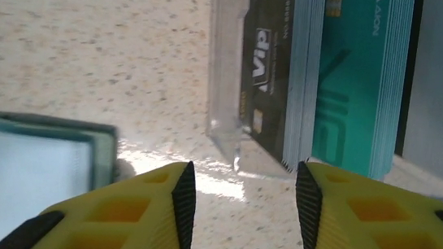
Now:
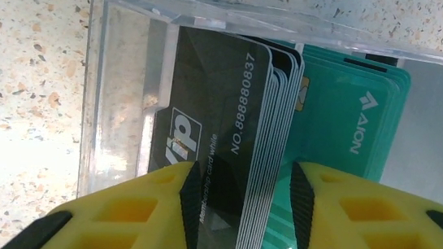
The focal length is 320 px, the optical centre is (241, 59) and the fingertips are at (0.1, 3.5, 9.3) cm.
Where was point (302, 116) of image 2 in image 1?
[340, 20]
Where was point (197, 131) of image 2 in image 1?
[268, 35]
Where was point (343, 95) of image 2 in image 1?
out of view
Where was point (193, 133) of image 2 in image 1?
[266, 38]
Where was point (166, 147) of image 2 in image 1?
[253, 56]
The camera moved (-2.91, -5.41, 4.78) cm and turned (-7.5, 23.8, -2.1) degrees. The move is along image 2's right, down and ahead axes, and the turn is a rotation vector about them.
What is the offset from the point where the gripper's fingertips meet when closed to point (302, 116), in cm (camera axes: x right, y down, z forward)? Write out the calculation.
Same point in image 1: (340, 20)
Lens distortion: small
Without the rotation = (340, 20) rotated by (7.5, -23.8, 2.1) degrees = (207, -20)
Shift in y = -20 - 116 = -136 px
Pixels from centre = -20 - 59 = -79 px
Depth = (focal length * move down - pixels from centre * move ahead) / shift = (320 * (-5.41) - (-79) * 4.78) / (-136) = (-1731.2 - (-377.62)) / (-136) = -1353.58 / (-136) = 10.0 cm
Right of the camera = (x - centre x) * depth / focal length = (302 - 241) * 10.0 / 320 = 1.9 cm
Down from the camera = (y - centre y) * depth / focal length = (116 - 59) * 10.0 / 320 = 1.8 cm
Offset = (right, down, depth) - fingertips = (1.9, 1.8, 10.0) - (0.1, 3.5, 9.3) = (1.8, -1.7, 0.7) cm
Between the fingers? maybe
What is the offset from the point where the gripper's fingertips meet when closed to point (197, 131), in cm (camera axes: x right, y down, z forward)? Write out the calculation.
Same point in image 1: (268, 35)
Lens distortion: small
Without the rotation = (268, 35) rotated by (7.5, -23.8, 2.1) degrees = (132, -12)
Shift in y = -12 - 131 = -143 px
Pixels from centre = -12 - 59 = -71 px
Depth = (focal length * move down - pixels from centre * move ahead) / shift = (320 * (-5.41) - (-71) * 4.78) / (-143) = (-1731.2 - (-339.38)) / (-143) = -1391.82 / (-143) = 9.7 cm
Right of the camera = (x - centre x) * depth / focal length = (197 - 241) * 9.7 / 320 = -1.3 cm
Down from the camera = (y - centre y) * depth / focal length = (131 - 59) * 9.7 / 320 = 2.2 cm
Offset = (right, down, depth) - fingertips = (-1.3, 2.2, 9.7) - (0.1, 3.5, 9.3) = (-1.4, -1.3, 0.4) cm
Between the fingers? maybe
